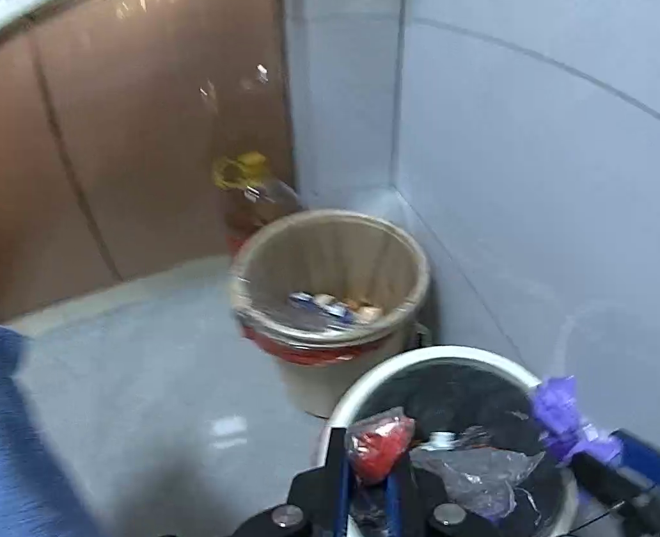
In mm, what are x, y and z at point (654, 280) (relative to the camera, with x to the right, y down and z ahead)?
(227, -3, 208)

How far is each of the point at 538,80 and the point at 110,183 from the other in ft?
2.441

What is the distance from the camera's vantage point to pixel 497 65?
0.332 m

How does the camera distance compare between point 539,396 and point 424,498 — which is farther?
point 539,396

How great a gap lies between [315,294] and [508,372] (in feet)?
1.415

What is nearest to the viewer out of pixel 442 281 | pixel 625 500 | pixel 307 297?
pixel 625 500

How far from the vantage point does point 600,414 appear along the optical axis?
277mm

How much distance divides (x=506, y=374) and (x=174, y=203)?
0.699 meters

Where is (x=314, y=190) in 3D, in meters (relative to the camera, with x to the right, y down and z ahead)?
(-0.028, -0.134, 0.665)

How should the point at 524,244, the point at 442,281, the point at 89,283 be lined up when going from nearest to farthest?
the point at 524,244, the point at 442,281, the point at 89,283

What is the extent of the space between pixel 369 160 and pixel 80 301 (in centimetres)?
76.4

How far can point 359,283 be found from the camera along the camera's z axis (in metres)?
0.711

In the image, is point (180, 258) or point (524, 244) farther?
point (180, 258)

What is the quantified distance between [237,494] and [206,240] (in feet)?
1.762

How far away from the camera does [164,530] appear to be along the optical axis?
20.24 inches

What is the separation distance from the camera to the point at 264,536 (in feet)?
0.217

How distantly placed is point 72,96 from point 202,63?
0.820ft

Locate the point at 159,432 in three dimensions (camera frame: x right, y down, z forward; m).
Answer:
(-0.336, 0.300, 0.658)

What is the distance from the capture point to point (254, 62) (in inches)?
25.16

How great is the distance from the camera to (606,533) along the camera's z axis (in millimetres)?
251

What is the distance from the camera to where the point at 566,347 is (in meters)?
0.321

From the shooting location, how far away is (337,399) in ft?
1.924

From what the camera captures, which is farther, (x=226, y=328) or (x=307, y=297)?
(x=226, y=328)
